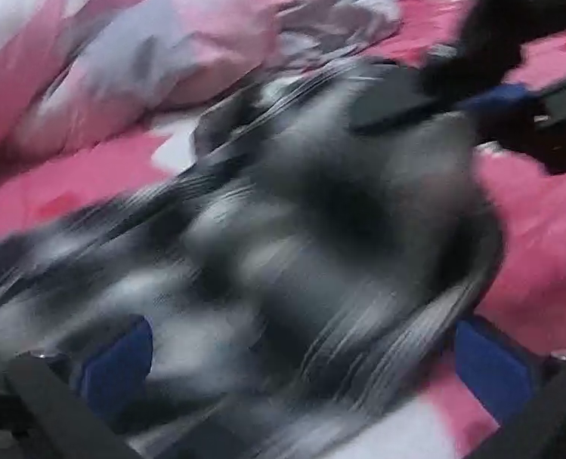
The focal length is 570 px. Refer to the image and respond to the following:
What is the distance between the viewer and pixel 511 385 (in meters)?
0.11

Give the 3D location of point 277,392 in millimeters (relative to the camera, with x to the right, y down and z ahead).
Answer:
(-2, 61, 206)

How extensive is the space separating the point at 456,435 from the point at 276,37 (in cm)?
58.9

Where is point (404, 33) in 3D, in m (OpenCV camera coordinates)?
(0.185, -0.298, 0.810)

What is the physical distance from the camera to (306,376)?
207 mm

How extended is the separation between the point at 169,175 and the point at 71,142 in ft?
0.62

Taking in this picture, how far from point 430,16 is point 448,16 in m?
0.03

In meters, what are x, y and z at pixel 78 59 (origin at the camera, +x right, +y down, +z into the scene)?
(-0.243, -0.198, 0.616)

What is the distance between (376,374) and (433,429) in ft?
0.10

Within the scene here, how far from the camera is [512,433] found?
7.2 centimetres

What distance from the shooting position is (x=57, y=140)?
60.8cm

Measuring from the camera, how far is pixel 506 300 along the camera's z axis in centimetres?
23.4

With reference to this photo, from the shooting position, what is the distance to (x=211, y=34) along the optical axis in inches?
23.71

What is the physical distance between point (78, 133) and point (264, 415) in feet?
1.63

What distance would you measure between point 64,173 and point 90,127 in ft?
0.23

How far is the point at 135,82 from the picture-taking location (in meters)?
0.59

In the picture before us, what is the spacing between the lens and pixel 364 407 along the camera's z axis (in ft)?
0.62

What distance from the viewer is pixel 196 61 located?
58.5 cm
